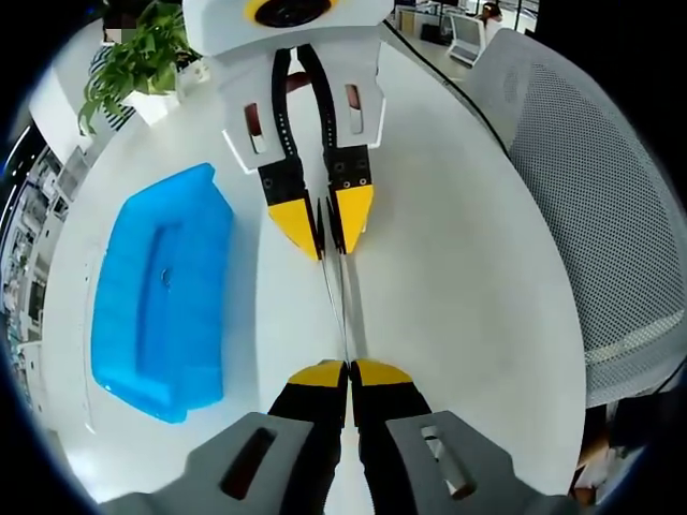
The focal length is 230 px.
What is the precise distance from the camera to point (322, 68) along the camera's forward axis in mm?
79

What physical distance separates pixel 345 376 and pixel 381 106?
0.13m

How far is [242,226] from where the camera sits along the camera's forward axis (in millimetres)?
166

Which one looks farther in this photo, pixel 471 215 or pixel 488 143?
pixel 488 143

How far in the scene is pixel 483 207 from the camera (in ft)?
0.52

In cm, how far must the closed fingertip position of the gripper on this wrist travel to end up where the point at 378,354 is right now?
1.6

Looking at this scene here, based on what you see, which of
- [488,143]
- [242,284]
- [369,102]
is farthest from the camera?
[488,143]

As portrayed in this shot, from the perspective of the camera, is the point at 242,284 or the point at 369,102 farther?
the point at 242,284

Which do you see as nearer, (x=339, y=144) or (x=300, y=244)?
(x=339, y=144)

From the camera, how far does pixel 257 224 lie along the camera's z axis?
0.543 ft

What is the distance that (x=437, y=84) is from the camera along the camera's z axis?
0.27 m

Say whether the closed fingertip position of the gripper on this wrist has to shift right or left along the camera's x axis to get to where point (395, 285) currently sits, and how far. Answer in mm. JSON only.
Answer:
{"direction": "right", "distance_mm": 26}

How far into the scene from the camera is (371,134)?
0.10 metres

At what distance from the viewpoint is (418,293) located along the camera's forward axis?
5.35 inches

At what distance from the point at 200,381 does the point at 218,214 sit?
11.3 cm

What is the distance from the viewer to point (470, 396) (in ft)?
0.34

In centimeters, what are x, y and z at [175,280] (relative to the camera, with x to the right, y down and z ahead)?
(-9.1, 1.2, 9.3)

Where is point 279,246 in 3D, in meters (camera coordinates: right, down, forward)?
(-0.049, -0.009, 0.156)

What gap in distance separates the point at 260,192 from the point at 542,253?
0.818 feet

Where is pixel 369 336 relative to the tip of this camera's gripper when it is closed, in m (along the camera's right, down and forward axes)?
(0.009, -0.013, 0.012)

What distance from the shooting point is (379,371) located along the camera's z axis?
0.302ft

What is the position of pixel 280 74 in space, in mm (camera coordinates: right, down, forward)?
(-32, -89, 79)

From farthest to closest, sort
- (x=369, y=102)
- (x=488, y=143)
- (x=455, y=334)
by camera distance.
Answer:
(x=488, y=143) > (x=455, y=334) > (x=369, y=102)

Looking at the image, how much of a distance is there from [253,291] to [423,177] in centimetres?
15.9

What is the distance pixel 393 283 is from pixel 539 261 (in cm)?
12.9

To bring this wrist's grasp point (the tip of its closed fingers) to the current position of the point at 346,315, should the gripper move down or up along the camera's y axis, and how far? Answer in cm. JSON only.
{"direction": "up", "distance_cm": 2.4}

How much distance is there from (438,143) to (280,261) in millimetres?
186
